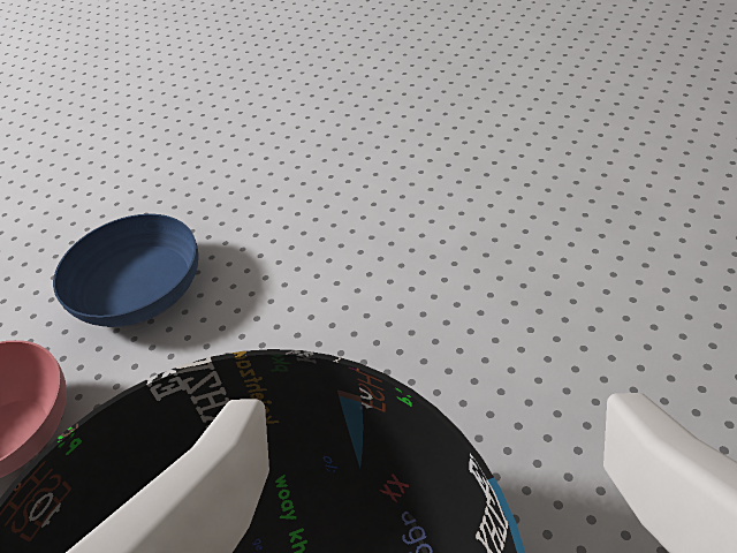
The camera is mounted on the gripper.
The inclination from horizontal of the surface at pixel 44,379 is 45°.
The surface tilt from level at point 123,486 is 75°.
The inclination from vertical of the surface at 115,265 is 89°.
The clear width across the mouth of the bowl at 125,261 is 89 millimeters.
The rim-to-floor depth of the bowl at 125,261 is 20 millimeters.
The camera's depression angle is 47°.
